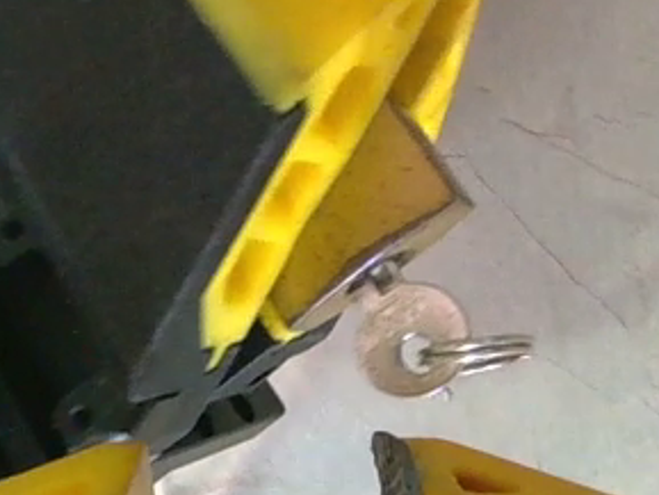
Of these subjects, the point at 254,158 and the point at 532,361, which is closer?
the point at 254,158

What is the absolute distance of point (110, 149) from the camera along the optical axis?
0.331 feet

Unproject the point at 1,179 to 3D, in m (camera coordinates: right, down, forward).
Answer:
(-0.042, -0.009, 0.110)

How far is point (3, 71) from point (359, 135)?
4.5cm

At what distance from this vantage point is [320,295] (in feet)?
0.395

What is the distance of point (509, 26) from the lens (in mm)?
209

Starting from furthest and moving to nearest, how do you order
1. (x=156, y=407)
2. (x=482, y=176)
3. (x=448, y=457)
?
(x=482, y=176)
(x=156, y=407)
(x=448, y=457)

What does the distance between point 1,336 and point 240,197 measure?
0.132 ft

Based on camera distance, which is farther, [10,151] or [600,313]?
[600,313]

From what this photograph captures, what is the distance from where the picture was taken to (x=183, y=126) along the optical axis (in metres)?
0.098

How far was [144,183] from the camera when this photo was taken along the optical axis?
9.9cm

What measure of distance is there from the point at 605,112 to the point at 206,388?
11.1cm

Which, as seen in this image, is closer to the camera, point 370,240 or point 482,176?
point 370,240

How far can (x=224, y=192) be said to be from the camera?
96mm

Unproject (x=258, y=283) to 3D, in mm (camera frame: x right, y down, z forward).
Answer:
(-9, 4, 112)

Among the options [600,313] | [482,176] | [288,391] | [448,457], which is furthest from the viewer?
[288,391]

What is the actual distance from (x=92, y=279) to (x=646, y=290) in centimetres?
12.0

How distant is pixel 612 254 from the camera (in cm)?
18.9

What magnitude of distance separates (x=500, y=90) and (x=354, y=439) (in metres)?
0.119

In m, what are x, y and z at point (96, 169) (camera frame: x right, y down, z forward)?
(-0.027, -0.009, 0.101)

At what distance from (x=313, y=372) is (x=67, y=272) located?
0.655 feet

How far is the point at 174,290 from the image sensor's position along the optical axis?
9.7 centimetres

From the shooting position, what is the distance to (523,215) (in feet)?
0.686
